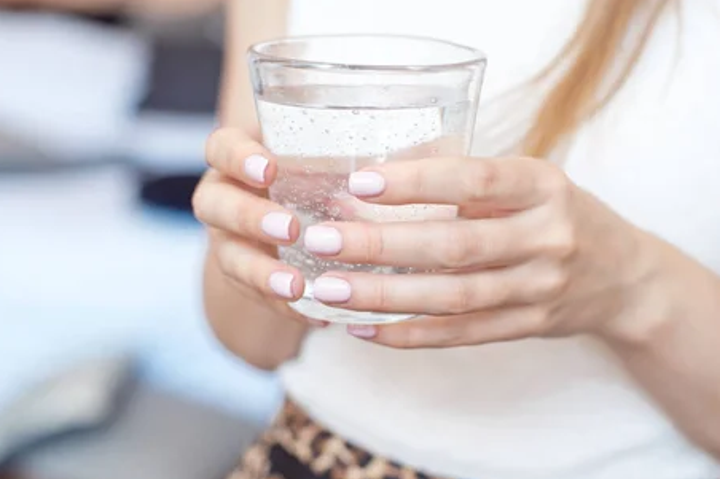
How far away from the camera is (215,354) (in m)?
2.42

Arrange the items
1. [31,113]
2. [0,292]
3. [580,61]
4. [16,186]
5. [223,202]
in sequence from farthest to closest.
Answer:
[31,113] → [16,186] → [0,292] → [580,61] → [223,202]

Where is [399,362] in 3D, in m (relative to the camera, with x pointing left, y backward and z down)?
(-0.03, -0.85, 0.10)

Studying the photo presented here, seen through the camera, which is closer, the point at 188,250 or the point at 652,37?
the point at 652,37

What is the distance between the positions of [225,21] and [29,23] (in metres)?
0.70

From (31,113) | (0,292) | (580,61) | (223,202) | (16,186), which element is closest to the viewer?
(223,202)

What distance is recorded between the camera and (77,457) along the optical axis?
2260 millimetres

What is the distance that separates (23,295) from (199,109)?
1222mm

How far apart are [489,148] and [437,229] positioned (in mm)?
272

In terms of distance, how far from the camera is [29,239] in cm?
248

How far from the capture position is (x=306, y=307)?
62cm

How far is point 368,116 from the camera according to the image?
22.5 inches

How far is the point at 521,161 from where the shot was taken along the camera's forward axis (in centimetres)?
55

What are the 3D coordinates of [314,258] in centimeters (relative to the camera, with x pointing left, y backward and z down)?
(3, -60, 1)

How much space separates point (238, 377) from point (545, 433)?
167cm

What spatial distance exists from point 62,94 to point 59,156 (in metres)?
0.48

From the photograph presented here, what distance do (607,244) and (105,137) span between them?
3146mm

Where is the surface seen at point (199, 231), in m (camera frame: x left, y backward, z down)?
(0.37, -2.52, -0.02)

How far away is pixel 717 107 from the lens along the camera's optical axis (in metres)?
0.77

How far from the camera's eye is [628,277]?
0.65 metres

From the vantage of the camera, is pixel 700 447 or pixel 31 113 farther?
pixel 31 113

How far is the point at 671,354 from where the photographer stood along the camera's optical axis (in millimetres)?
717

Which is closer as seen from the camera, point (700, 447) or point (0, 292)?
point (700, 447)
